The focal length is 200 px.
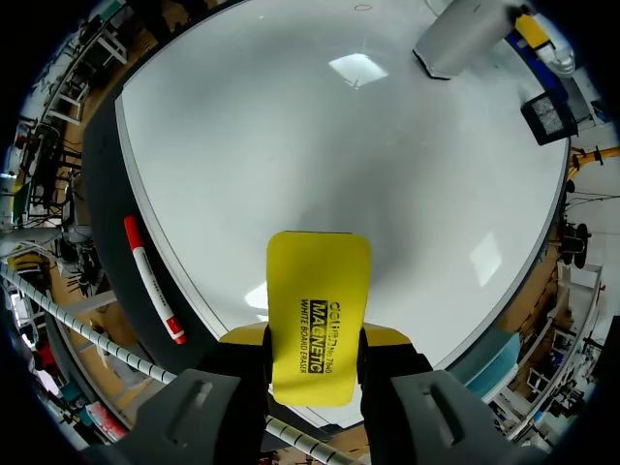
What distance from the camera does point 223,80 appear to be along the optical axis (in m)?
0.147

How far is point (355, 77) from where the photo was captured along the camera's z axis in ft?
0.485

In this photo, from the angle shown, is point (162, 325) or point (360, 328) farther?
point (162, 325)

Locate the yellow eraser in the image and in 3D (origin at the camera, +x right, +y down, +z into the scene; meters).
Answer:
[318, 334], at (0.001, 0.046, 0.088)

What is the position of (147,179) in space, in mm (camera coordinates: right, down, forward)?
(-170, -59, 150)

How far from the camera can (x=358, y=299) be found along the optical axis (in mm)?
87

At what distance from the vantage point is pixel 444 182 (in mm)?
151

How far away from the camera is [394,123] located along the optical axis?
15.0 cm

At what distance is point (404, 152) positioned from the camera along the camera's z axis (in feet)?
0.494

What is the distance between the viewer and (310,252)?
0.088 metres

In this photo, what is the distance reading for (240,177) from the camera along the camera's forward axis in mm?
151

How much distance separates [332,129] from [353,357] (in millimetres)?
160

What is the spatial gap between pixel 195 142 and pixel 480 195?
0.913 feet

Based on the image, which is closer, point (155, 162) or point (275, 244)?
point (275, 244)

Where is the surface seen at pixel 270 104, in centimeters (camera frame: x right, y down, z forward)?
(-3.9, -11.7, 14.9)

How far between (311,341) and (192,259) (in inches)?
4.96

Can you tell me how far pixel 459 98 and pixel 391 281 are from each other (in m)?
0.221
